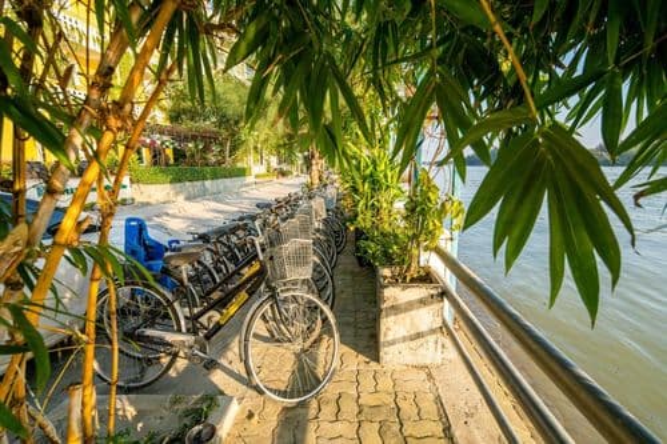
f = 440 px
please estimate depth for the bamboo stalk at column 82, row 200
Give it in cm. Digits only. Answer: 188.8
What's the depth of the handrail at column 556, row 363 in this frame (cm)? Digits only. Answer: 202.4
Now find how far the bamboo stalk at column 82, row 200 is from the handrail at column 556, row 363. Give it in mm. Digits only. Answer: 2257
